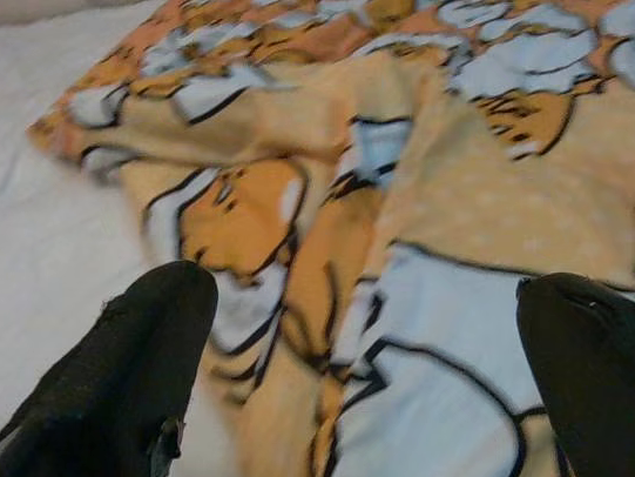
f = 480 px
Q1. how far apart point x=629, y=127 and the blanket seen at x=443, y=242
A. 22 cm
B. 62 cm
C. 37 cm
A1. A

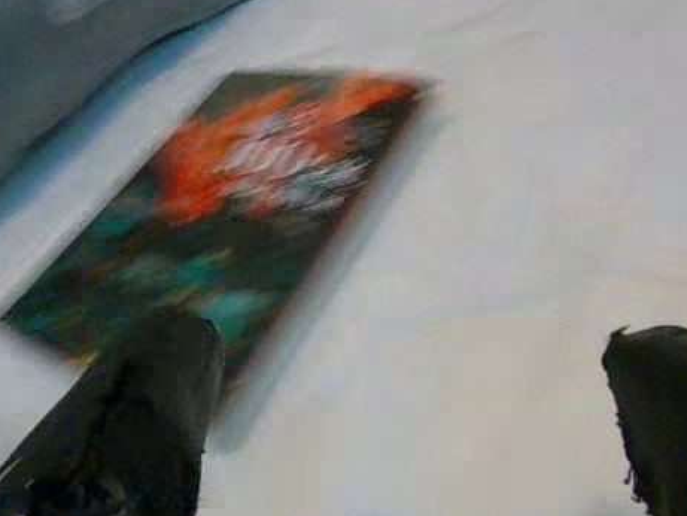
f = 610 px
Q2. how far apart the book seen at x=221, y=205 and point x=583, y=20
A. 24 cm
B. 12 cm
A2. A

